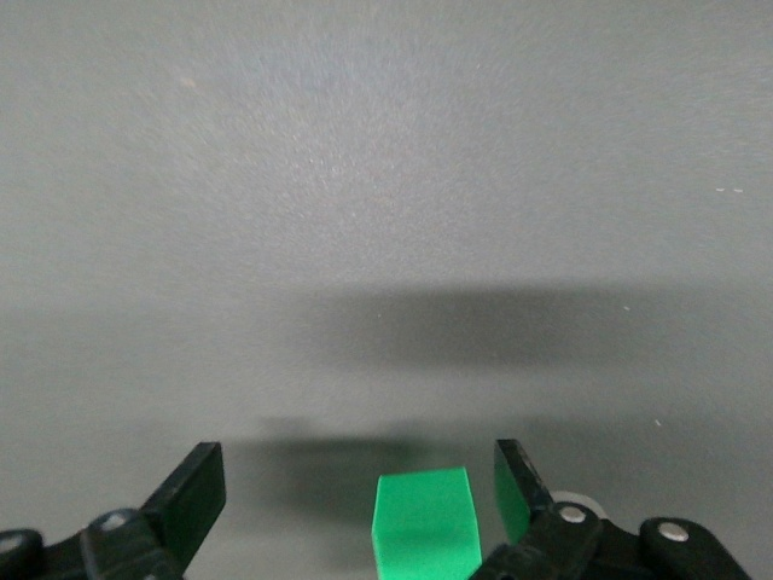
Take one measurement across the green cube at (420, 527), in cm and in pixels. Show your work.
True span ~ 3.5 cm
Endpoints: (371, 533), (478, 521)
Span in pixels = sqrt((478 - 371)**2 + (533 - 521)**2) = 108 px
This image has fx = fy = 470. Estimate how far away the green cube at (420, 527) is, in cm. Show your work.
Distance from the camera = focal length * true span / span in pixels = 470 * 3.5 / 108 = 15.2 cm
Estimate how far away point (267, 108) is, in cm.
16.3
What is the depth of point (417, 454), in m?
0.179
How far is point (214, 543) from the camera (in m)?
0.188
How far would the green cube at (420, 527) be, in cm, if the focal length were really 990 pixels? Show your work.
Distance from the camera = focal length * true span / span in pixels = 990 * 3.5 / 108 = 32.1 cm
